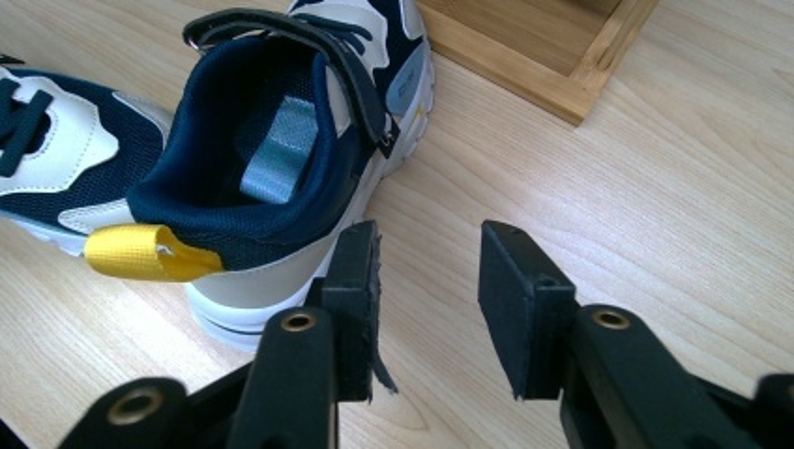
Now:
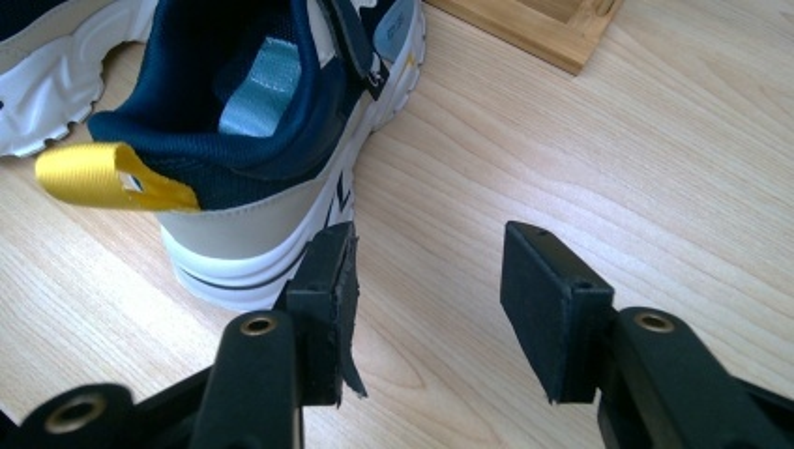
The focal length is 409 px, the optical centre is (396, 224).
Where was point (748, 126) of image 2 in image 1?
[741, 179]
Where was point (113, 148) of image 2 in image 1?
[154, 231]
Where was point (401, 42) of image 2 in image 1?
[411, 96]
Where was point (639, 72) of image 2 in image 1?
[638, 124]
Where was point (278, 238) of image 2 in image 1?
[294, 288]
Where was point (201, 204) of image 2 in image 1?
[225, 266]
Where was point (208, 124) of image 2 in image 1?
[232, 182]
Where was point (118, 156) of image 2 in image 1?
[158, 236]
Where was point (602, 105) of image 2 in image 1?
[601, 156]
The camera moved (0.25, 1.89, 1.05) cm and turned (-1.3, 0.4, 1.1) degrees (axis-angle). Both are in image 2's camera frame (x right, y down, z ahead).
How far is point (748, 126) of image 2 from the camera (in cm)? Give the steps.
Same point in image 1: (741, 179)
Lens distortion: small
With the camera's turn undone = (741, 179) rotated by (1.3, -0.4, -1.1) degrees = (736, 163)
Parallax in y = 163 - 126 = 37 px
Pixels from centre = 163 - 224 = -61 px
Depth = (focal length × move down - pixels from centre × move ahead) / parallax = (409 × 1.89 - (-61) × 1.05) / 37 = (773.01 - (-64.05)) / 37 = 837.06 / 37 = 22.6 cm
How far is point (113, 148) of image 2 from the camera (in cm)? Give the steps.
Same point in image 1: (154, 231)
Lens distortion: small
With the camera's turn undone = (154, 231) rotated by (1.3, -0.4, -1.1) degrees = (150, 226)
Parallax in y = 226 - 148 = 78 px
Pixels from centre = 226 - 224 = 2 px
Depth = (focal length × move down - pixels from centre × move ahead) / parallax = (409 × 1.89 - 2 × 1.05) / 78 = (773.01 - 2.1) / 78 = 770.91 / 78 = 9.9 cm
